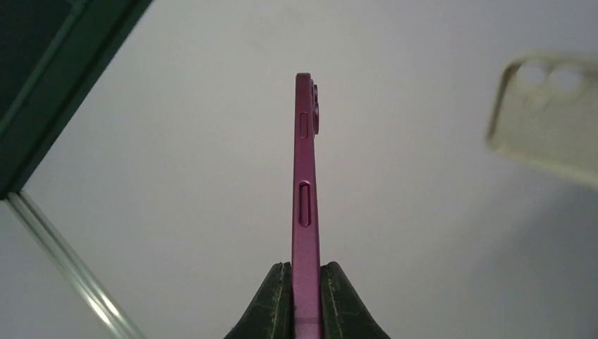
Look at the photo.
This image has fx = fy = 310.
| nearest to cam (the point at column 375, row 50|the point at column 53, row 180) | the point at column 375, row 50 |
| the point at column 202, row 91 distance to camera | 569 millimetres |
| the point at column 194, row 280 depth | 587 millimetres |
| the point at column 478, row 14 depth value | 464 millimetres |
